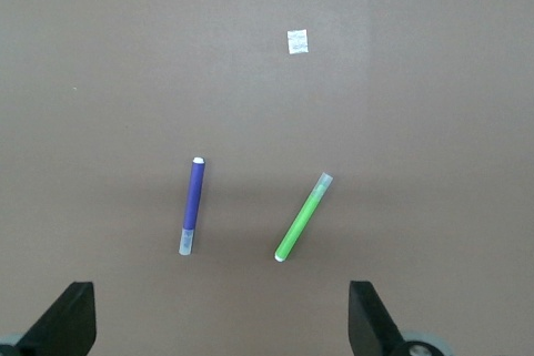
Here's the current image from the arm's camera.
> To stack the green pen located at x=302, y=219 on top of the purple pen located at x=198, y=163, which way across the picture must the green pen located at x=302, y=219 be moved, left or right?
Left
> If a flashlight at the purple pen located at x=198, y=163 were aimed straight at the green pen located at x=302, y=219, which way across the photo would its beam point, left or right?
Right
